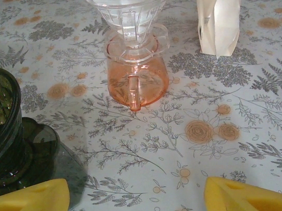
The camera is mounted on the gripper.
Could you tell me how far apart the pink server at (133,74) and the point at (245,129) really are?
17.6cm.

Could you tell me how far apart the point at (93,154) and the point at (150,76) really are?
13.9cm.

Could you tell me how far apart the point at (231,118) and the point at (10,2) really are?
74.2cm.

